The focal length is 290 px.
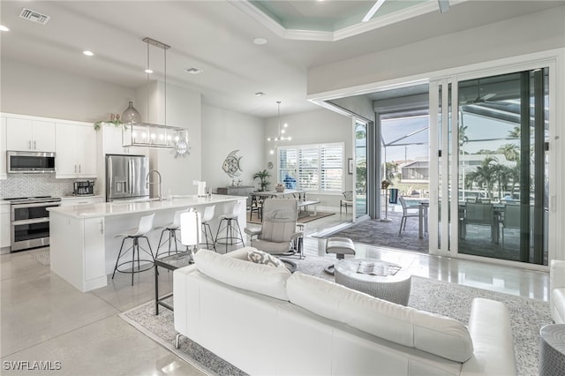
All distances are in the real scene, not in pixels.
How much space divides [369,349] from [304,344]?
36 centimetres

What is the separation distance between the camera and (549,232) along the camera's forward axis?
3918 millimetres

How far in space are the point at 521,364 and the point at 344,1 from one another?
425cm

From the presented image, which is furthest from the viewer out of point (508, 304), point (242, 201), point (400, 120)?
point (400, 120)

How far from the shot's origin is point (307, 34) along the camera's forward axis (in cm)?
442

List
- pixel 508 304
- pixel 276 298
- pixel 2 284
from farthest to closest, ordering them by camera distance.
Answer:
1. pixel 2 284
2. pixel 508 304
3. pixel 276 298

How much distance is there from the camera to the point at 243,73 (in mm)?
6176

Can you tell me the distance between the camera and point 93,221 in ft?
11.6

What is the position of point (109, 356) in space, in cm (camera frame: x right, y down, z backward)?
(-132, 128, -223)

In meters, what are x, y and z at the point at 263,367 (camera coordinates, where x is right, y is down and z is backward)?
(-0.11, 1.04, -1.69)

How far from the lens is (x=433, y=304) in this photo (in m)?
3.09

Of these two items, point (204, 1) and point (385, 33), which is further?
point (385, 33)

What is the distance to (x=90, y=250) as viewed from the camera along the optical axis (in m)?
3.53

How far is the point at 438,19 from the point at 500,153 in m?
2.09

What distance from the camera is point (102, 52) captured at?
16.3 feet

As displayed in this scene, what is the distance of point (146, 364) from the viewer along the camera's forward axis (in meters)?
2.13

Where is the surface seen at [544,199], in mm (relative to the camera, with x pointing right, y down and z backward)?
(3563, 150, -3973)

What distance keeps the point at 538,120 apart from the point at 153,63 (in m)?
6.27

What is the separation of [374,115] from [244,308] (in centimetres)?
829

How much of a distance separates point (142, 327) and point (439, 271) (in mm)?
3759

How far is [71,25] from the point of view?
160 inches

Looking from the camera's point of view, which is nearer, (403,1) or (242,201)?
(403,1)

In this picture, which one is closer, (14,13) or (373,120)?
(14,13)
